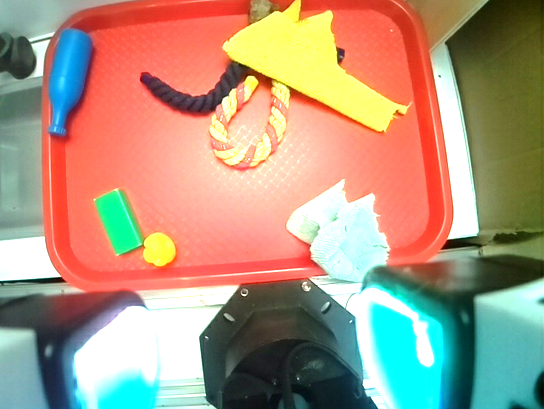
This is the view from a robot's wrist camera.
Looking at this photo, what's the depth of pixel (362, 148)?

Approximately 0.297 m.

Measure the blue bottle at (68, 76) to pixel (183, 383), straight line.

My estimate is 0.336 m.

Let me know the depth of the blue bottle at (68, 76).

0.263 m.

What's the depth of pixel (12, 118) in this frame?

Depth: 0.291 m.

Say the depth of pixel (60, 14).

Depth: 0.277 m.

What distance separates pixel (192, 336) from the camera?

About 0.284 m from the camera.

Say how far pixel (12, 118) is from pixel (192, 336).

0.323 m

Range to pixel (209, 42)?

That's 0.296 m.

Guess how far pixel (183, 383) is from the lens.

Around 0.281 m.

